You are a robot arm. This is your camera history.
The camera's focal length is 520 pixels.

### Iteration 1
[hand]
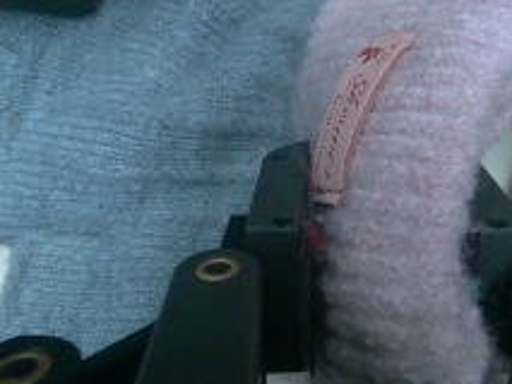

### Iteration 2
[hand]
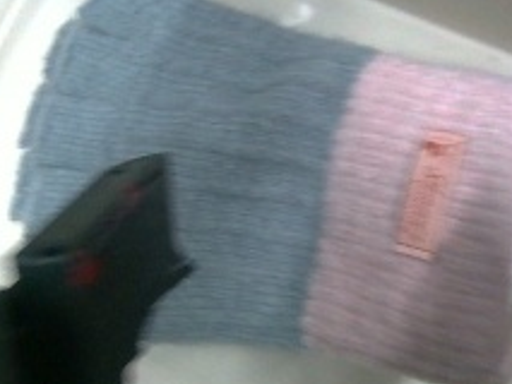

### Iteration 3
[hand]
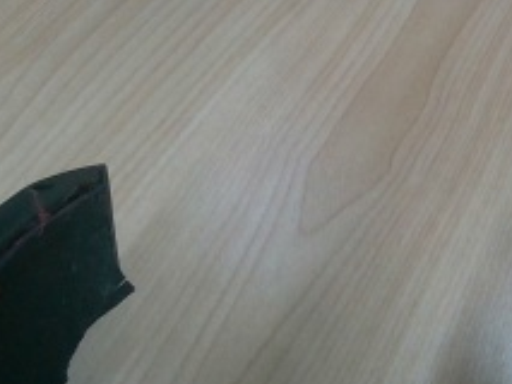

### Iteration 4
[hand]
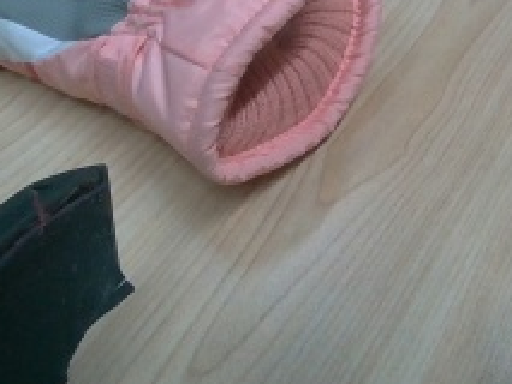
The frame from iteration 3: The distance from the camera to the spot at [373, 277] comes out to 13.8 centimetres.
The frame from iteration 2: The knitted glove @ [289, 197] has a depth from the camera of 14.5 centimetres.
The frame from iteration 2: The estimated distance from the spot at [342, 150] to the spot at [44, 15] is 13.7 centimetres.
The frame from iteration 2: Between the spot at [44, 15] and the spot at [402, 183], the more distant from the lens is the spot at [44, 15].
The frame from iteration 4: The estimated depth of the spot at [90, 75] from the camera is 17.6 centimetres.
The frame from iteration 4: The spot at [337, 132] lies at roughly 17.2 centimetres from the camera.
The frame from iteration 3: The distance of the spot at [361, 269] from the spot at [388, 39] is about 9.4 centimetres.
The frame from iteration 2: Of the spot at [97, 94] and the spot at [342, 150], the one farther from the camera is the spot at [97, 94].
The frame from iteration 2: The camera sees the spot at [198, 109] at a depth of 16.1 centimetres.
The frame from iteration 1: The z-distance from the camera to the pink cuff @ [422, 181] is 7.8 centimetres.
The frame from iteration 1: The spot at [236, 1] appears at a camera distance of 13.0 centimetres.
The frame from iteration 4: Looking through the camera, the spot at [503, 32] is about 19.6 centimetres away.
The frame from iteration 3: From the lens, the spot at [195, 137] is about 17.4 centimetres away.
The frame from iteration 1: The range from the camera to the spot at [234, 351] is 5.7 centimetres.
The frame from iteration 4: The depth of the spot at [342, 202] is 15.3 centimetres.
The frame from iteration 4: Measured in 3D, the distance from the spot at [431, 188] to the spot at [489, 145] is 2.7 centimetres.
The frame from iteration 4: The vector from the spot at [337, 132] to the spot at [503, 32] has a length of 8.7 centimetres.
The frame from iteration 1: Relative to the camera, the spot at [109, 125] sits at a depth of 11.5 centimetres.
